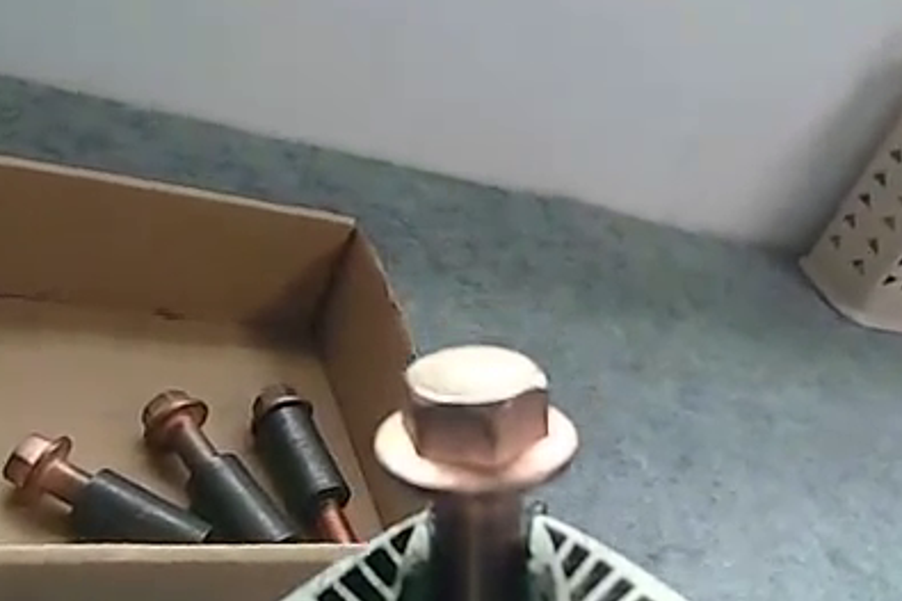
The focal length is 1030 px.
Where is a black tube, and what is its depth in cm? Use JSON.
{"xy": [234, 503], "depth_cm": 29.3}
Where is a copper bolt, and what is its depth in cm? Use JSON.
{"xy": [42, 469], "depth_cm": 27.3}
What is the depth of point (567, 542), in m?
0.121
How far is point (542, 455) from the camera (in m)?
0.108
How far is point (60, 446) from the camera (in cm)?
27.8
